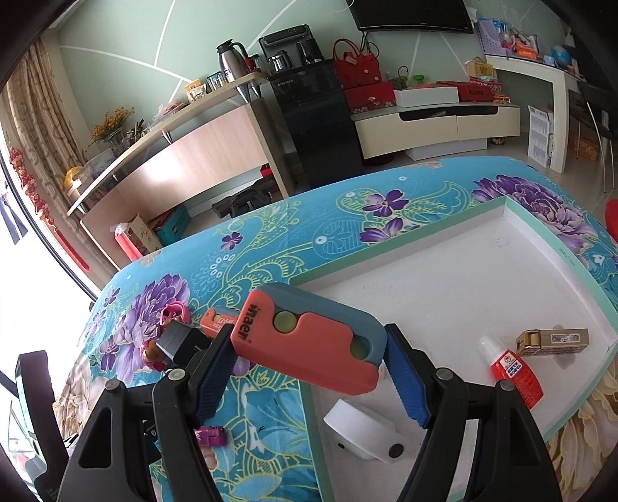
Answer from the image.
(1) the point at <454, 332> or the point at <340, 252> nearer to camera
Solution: point at <454, 332>
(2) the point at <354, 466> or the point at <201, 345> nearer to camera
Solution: point at <354, 466>
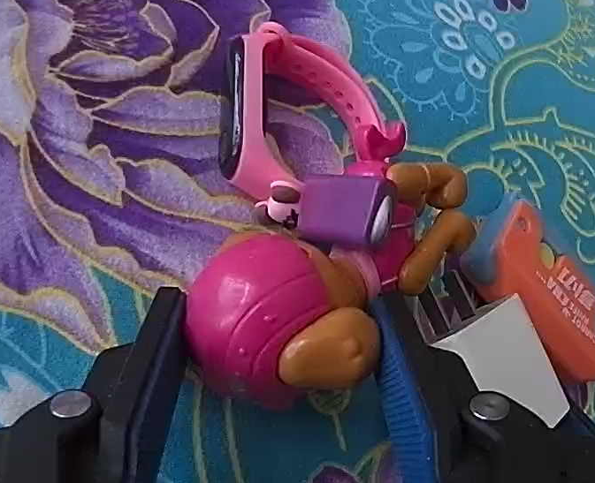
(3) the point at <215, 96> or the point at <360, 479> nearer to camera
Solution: point at <360, 479>
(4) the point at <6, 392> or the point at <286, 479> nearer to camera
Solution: point at <6, 392>
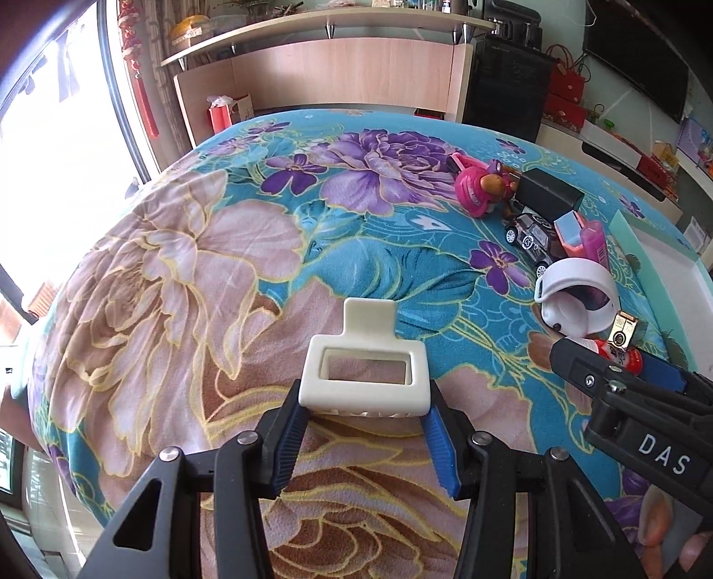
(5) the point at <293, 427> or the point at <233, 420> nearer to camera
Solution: point at <293, 427>
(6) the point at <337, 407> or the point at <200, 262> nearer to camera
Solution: point at <337, 407>
